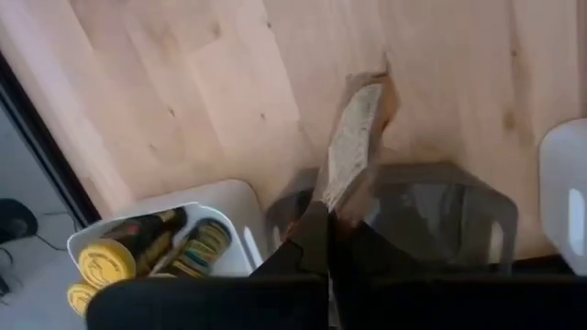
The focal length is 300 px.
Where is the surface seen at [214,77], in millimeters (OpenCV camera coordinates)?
(-81, -90, 295)

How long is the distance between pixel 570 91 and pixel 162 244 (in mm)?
409

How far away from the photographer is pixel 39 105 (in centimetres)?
33.8

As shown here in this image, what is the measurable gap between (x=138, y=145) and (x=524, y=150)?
0.40 m

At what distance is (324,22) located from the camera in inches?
10.29

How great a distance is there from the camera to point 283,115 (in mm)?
298

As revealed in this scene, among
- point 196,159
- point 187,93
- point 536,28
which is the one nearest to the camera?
point 536,28

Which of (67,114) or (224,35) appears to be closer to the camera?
(224,35)

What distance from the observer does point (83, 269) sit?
0.27m

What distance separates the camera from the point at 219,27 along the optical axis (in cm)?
27.7

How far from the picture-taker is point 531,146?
0.27 m

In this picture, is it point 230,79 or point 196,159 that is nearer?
point 230,79

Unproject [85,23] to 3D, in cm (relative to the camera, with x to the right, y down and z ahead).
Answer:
(-21.1, -14.5, 29.5)

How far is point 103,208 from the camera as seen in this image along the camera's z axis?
381 mm

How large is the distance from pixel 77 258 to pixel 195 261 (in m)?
0.13

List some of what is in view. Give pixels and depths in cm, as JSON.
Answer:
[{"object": "dark grey tray", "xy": [431, 198], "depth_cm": 30.6}]

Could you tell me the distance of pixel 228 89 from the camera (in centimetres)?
29.7

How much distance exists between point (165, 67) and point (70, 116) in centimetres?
14.0
